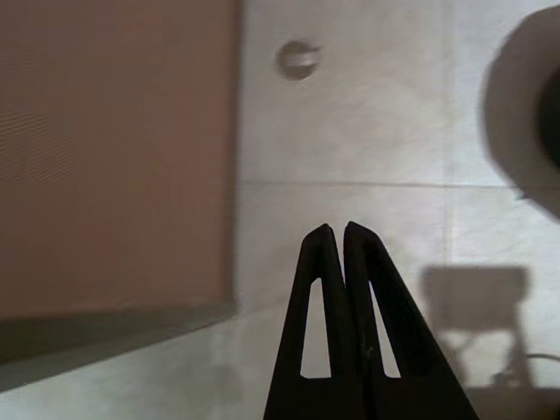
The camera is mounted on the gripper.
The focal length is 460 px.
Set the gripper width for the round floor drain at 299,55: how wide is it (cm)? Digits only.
6.2

